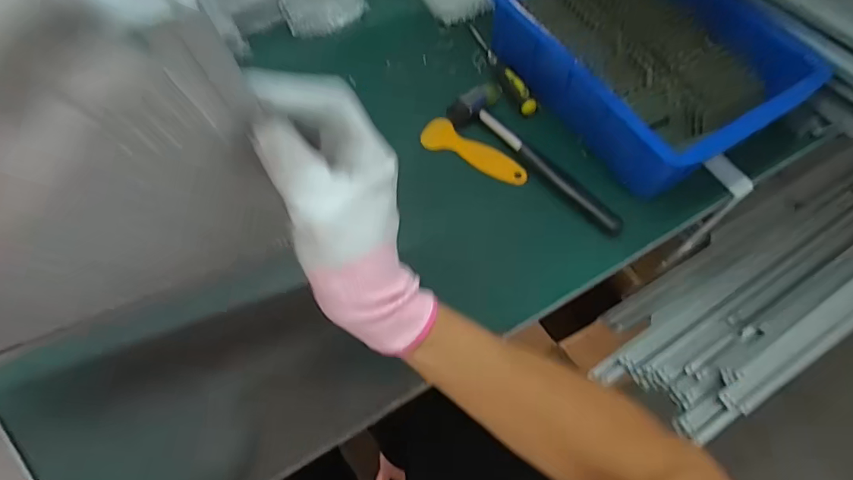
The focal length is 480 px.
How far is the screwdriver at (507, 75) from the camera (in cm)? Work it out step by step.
Edges: (467, 25), (535, 113)
Actual size parallel to the image plane ≈ 13.1 cm
Size in pixels = √((535 - 467)² + (113 - 25)²) = 111 px
Distance from the camera = focal length × actual size / size in pixels = 480 × 13.1 / 111 = 56.6 cm
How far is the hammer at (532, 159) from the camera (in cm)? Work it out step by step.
Edges: (451, 104), (621, 226)
Actual size parallel to the image plane ≈ 22.6 cm
Size in pixels = √((621 - 451)² + (226 - 104)²) = 209 px
Distance from the camera = focal length × actual size / size in pixels = 480 × 22.6 / 209 = 51.9 cm
